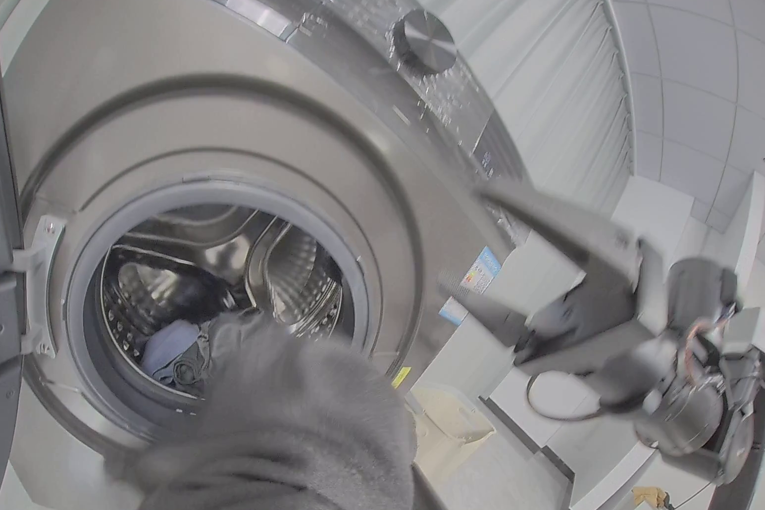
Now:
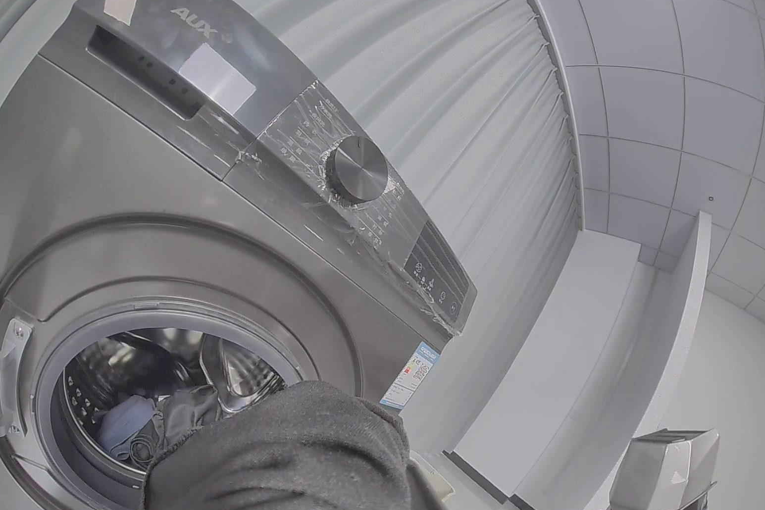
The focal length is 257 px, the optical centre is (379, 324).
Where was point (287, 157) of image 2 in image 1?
[354, 21]
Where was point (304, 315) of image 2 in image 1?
[367, 198]
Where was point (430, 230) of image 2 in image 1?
[497, 122]
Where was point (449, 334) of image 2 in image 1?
[512, 243]
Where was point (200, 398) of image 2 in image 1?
[246, 318]
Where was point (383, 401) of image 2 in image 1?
[441, 313]
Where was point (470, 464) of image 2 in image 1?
[506, 410]
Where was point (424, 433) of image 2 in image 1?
[462, 375]
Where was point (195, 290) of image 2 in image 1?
[250, 162]
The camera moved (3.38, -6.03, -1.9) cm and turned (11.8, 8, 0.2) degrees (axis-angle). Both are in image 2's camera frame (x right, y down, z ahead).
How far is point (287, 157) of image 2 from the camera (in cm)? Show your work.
Same point in image 1: (354, 21)
Lens distortion: too large to triangulate
Depth by eye ≈ 17.1 cm
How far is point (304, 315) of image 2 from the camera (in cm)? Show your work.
Same point in image 1: (367, 198)
Lens distortion: too large to triangulate
Depth by eye ≈ 25.8 cm
